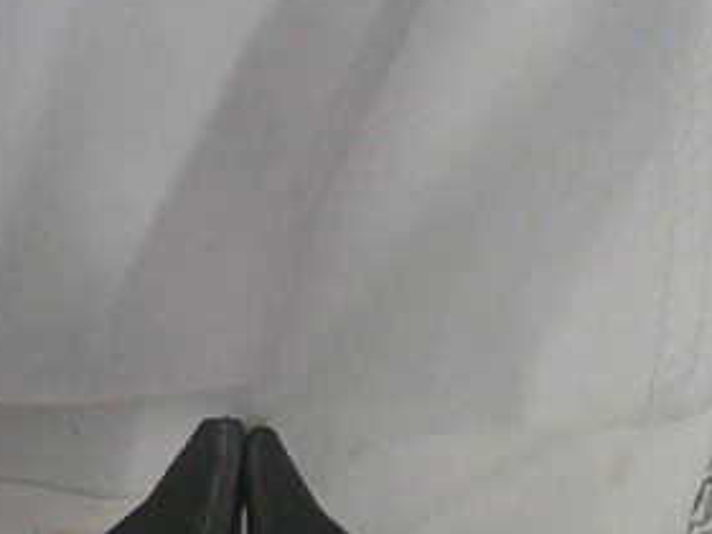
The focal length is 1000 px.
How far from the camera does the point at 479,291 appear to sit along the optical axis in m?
0.194

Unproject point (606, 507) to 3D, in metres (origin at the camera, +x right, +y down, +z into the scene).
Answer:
(0.056, 0.054, 0.228)

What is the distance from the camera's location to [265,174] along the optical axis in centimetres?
18.1

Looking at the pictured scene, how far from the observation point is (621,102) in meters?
0.183

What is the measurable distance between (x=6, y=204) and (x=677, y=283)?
128mm

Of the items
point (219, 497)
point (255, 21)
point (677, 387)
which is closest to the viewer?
point (219, 497)

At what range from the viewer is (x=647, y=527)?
0.764 ft

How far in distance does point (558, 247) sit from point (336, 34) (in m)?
0.058

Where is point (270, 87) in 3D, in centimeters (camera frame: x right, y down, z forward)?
(-1.5, -3.1, 17.5)

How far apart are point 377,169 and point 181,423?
0.066 metres

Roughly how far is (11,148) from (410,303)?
0.260 feet

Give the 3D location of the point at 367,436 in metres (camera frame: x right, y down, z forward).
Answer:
(0.002, 0.035, 0.204)

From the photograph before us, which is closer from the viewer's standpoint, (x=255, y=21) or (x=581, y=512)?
(x=255, y=21)

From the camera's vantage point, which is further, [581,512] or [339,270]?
[581,512]

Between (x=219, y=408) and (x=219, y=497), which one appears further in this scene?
(x=219, y=408)

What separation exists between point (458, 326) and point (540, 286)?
0.056 feet

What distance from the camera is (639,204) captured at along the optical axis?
0.191 metres

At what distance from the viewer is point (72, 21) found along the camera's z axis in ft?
0.536

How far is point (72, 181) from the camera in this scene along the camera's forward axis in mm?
175

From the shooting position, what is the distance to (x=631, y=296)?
199 mm

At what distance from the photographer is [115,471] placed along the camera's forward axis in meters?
0.204

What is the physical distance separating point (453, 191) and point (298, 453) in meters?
0.063

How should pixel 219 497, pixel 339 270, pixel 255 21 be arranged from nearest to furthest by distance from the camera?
pixel 219 497
pixel 255 21
pixel 339 270
